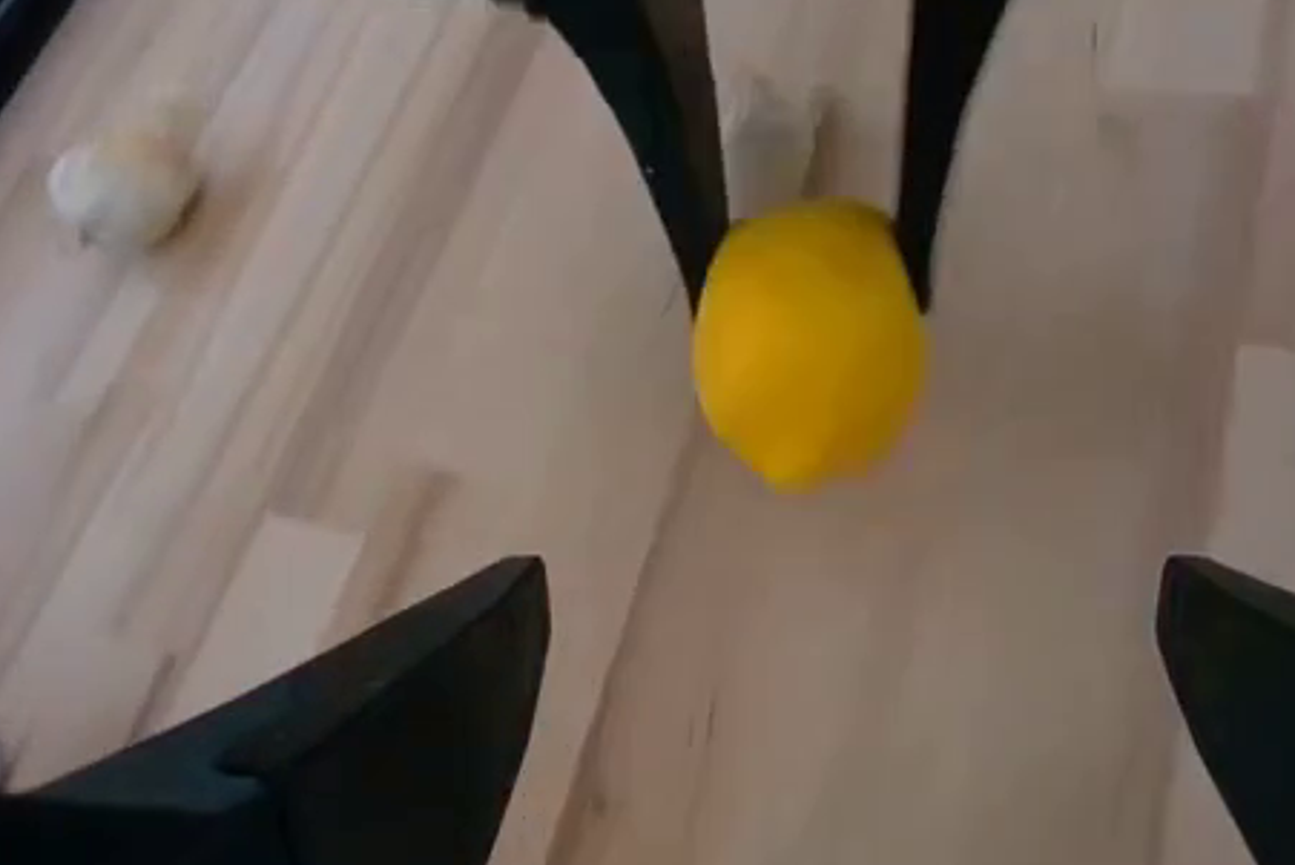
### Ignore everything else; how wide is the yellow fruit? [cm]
Somewhere near 4.6 cm.

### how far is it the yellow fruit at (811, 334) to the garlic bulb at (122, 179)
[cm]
That's roughly 30.0 cm.

